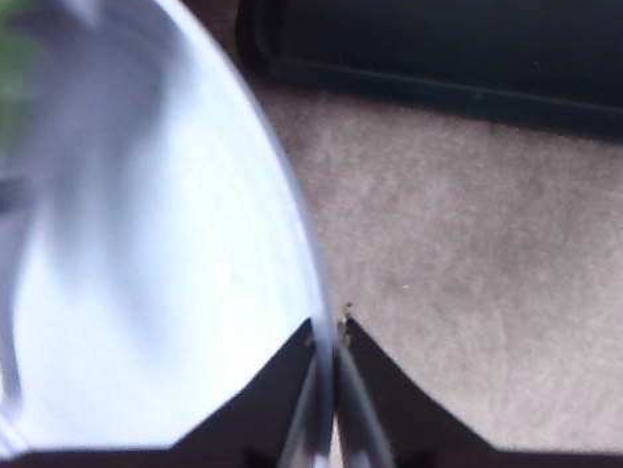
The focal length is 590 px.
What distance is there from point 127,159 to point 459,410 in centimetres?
16.4

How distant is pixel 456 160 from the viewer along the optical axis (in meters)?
0.24

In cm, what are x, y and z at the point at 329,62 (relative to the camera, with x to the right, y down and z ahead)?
(0.8, -7.8, 26.8)

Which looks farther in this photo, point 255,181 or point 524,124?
point 524,124

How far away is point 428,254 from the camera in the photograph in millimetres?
249

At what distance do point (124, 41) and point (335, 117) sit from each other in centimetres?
13.8

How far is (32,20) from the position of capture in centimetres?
15.7

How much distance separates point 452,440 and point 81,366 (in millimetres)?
136

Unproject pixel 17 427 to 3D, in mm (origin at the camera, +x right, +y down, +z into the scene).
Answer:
(-94, 62, 196)

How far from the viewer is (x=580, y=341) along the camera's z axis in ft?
0.72

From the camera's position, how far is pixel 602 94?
0.21 metres

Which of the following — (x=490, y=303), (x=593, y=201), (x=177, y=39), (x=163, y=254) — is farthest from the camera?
(x=490, y=303)

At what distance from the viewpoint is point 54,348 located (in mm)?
188

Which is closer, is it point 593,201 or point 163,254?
point 163,254

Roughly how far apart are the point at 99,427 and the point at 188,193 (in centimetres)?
8.1

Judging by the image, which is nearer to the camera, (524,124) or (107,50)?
(107,50)

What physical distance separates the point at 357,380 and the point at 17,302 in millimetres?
135

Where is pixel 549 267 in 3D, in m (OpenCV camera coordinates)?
(0.090, 0.013, 0.223)

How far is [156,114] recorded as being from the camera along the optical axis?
0.15 m

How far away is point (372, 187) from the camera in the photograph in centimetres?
26.2

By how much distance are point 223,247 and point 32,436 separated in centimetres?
10.0

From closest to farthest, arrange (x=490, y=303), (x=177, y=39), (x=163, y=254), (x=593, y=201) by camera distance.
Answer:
1. (x=177, y=39)
2. (x=163, y=254)
3. (x=593, y=201)
4. (x=490, y=303)

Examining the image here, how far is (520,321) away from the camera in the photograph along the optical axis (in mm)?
229
